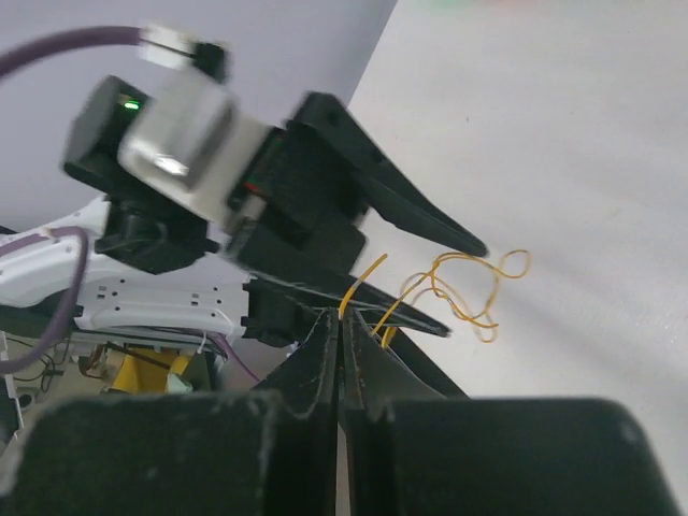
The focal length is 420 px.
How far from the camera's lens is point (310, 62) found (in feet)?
2.486

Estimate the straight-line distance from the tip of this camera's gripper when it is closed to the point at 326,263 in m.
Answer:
0.071

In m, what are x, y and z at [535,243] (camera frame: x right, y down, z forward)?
(0.192, -0.020, 0.420)

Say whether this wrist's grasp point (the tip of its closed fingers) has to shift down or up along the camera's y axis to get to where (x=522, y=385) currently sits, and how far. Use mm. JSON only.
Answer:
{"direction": "down", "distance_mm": 98}

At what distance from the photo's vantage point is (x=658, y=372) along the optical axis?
12.52 inches

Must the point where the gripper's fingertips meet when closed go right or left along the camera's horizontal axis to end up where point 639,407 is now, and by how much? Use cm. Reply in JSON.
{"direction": "right", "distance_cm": 23.0}

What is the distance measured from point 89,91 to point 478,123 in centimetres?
57.0

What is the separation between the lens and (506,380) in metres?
0.411

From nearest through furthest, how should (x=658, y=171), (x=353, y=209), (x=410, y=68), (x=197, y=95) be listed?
1. (x=197, y=95)
2. (x=353, y=209)
3. (x=658, y=171)
4. (x=410, y=68)

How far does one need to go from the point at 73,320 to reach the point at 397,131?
19.58 inches

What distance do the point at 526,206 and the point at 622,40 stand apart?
17.8 centimetres

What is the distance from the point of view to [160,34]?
16.4 centimetres

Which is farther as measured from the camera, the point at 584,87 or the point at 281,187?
the point at 584,87

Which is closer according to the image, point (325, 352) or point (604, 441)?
point (604, 441)

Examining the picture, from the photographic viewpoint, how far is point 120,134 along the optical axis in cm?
20.4

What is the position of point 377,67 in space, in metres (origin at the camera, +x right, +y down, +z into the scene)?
(0.056, -0.337, 0.717)

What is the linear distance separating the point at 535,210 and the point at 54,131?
2.255 feet

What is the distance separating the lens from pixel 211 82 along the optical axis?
17.4 cm

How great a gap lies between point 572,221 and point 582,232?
0.015 m

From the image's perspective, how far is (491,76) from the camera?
516 millimetres

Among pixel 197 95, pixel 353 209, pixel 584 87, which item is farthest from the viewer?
pixel 584 87

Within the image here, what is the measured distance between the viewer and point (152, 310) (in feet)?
1.633

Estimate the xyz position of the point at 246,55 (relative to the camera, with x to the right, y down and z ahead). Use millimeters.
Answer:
(-166, -351, 703)

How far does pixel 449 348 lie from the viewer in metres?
0.471

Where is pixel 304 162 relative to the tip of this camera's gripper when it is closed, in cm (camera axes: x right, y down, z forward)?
(-1.9, -6.9, 6.3)

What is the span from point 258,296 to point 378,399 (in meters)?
0.493

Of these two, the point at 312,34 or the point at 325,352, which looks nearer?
the point at 325,352
